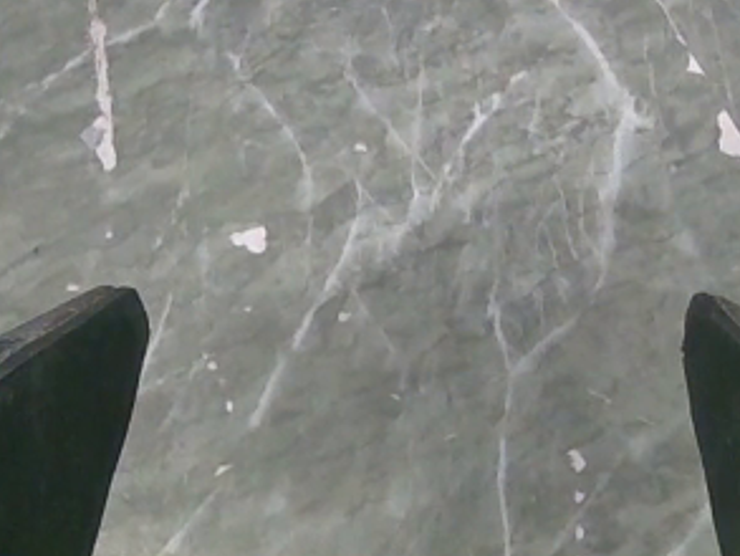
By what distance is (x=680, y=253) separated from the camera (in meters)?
0.33

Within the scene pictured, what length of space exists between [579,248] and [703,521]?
98mm

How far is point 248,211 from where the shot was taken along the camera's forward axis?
14.15 inches

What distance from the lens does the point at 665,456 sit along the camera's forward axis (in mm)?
298

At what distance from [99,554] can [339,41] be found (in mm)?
208

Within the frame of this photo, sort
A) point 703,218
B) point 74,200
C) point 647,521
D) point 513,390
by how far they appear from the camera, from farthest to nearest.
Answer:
point 74,200
point 703,218
point 513,390
point 647,521

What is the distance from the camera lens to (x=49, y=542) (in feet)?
0.40

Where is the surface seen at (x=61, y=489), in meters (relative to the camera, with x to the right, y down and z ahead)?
(-0.037, 0.025, 0.125)

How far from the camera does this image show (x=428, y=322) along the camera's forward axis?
32.9 centimetres

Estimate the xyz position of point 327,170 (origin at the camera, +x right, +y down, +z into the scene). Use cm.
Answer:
(-1.5, -4.0, 36.4)

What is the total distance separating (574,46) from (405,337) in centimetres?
14.0

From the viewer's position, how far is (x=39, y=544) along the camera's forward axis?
4.70 inches

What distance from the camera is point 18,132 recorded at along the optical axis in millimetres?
389

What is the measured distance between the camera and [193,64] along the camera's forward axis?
15.63 inches

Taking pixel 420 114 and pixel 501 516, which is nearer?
pixel 501 516

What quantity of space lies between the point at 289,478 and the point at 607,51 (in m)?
0.20

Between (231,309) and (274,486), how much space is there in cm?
6.4

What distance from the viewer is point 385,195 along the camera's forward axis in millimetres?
356

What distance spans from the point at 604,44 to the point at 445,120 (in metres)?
0.07

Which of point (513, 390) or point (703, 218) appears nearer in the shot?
point (513, 390)

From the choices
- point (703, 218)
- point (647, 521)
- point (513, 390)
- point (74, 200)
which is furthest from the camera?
point (74, 200)

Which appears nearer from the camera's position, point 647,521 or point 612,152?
point 647,521

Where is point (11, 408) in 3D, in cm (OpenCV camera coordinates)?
(-3.9, 1.4, 11.3)
